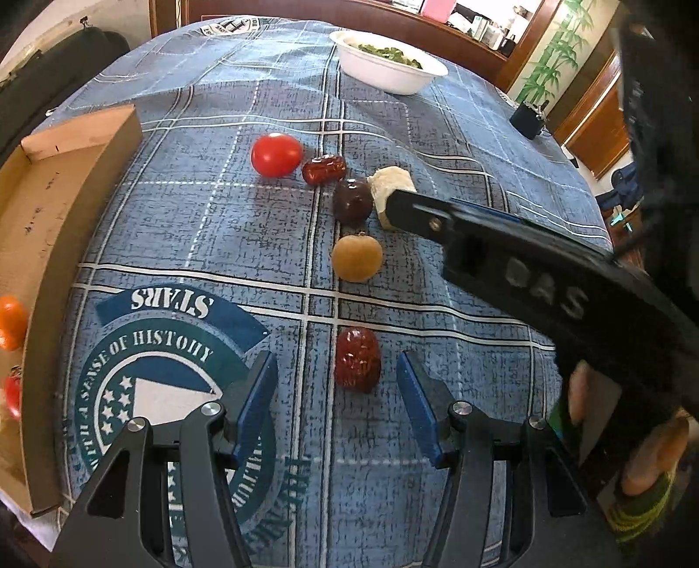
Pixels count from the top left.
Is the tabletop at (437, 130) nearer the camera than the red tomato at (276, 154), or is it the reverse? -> The red tomato.
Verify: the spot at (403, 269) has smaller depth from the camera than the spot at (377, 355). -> No.
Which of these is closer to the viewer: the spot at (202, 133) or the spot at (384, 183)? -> The spot at (384, 183).
